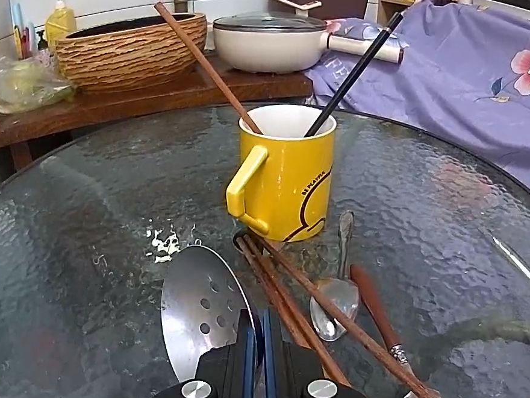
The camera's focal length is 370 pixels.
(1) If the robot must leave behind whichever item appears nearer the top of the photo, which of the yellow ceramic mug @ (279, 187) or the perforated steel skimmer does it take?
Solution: the perforated steel skimmer
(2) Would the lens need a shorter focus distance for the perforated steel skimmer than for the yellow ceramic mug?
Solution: yes
